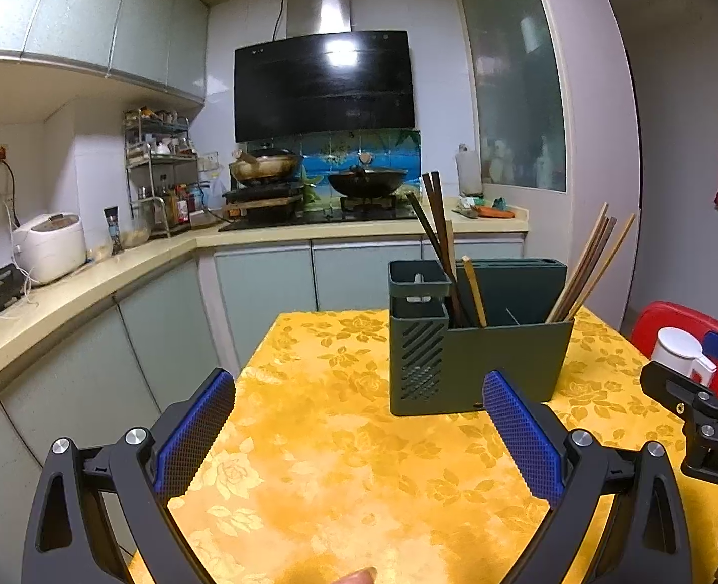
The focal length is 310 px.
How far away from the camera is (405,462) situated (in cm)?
27.2

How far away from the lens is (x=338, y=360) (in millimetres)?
453

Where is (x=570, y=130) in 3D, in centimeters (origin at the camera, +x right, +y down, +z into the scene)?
(57.2, -43.3, 60.8)

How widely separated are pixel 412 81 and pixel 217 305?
1.372 metres

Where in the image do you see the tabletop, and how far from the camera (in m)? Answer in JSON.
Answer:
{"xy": [337, 496], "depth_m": 0.236}

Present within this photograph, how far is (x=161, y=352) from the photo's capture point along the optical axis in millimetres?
787

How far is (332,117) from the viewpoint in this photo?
1236 millimetres

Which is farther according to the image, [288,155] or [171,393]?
[288,155]

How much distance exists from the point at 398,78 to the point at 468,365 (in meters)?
1.350

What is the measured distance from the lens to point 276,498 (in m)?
0.232

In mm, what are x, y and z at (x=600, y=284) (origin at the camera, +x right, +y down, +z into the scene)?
(748, -20, 748)

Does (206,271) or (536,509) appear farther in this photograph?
(206,271)

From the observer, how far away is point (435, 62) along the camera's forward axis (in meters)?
1.223

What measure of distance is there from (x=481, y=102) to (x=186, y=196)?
148.9 centimetres

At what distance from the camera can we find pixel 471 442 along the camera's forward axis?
0.936ft

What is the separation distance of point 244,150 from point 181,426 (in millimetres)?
1626

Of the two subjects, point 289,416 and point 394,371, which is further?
point 289,416

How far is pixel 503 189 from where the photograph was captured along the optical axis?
1.140m
